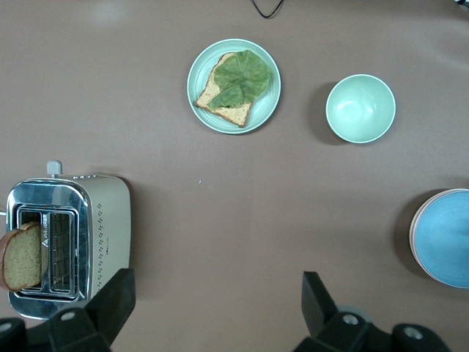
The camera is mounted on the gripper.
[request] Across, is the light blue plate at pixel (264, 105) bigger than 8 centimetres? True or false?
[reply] true
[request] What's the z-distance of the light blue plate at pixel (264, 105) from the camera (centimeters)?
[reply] 61.3 centimetres
